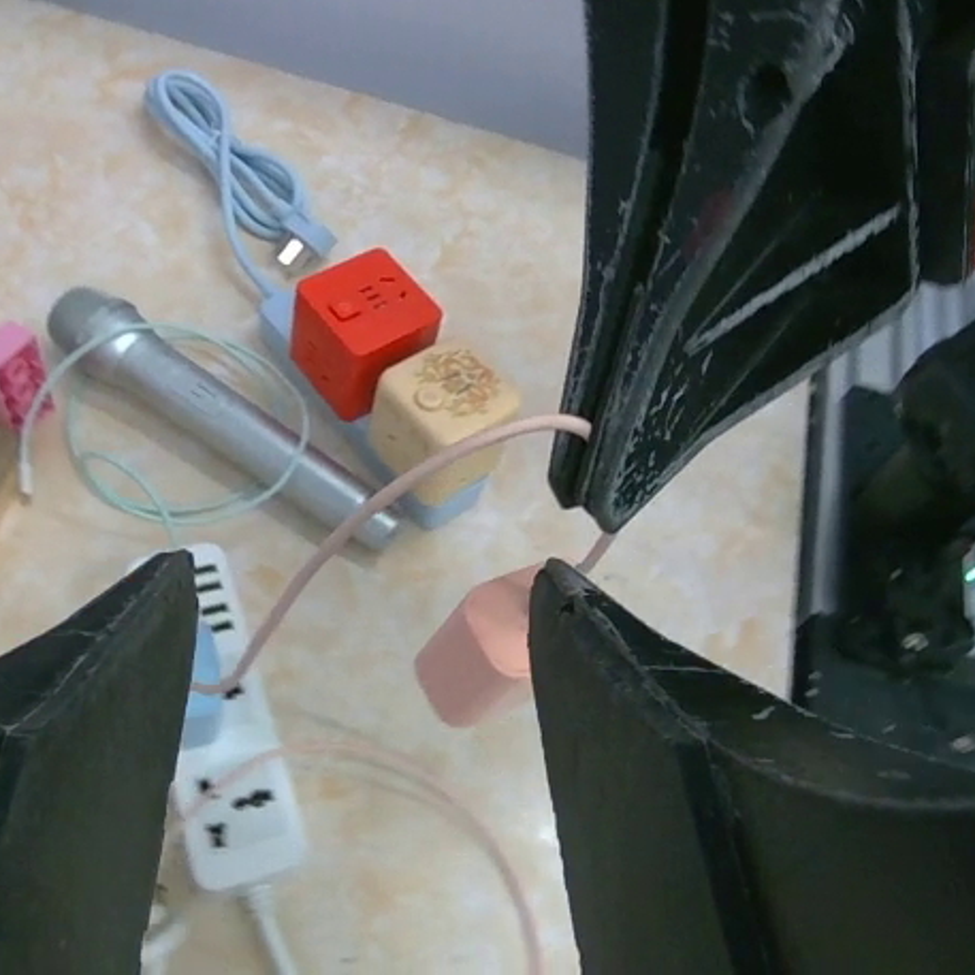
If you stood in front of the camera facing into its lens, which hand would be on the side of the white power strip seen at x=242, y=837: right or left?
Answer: right
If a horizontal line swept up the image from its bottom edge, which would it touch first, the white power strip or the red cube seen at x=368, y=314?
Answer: the white power strip
